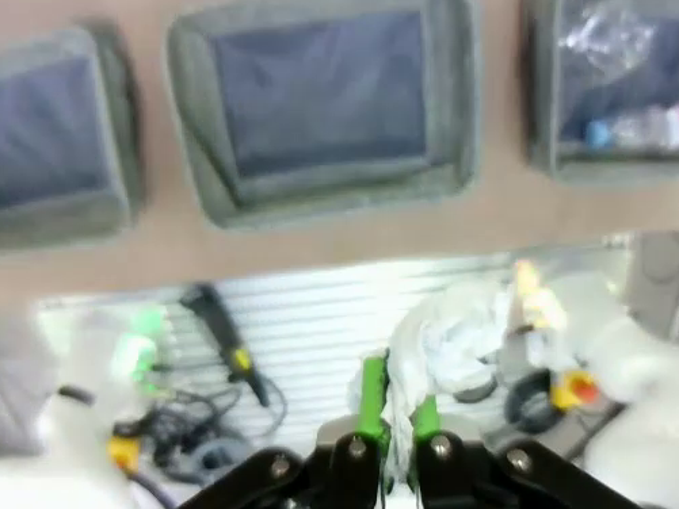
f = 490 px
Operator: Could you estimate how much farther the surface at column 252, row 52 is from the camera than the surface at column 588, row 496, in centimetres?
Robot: 39.3
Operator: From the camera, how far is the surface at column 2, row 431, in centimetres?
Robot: 191.0
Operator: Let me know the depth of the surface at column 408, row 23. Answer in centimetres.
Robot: 47.3
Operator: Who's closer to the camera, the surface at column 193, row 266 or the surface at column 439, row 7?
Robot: surface at column 439, row 7
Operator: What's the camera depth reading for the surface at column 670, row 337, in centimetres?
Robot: 187.2
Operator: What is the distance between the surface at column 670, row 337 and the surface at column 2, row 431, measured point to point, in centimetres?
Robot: 316.6
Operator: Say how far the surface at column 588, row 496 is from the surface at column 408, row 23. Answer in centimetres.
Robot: 48.4
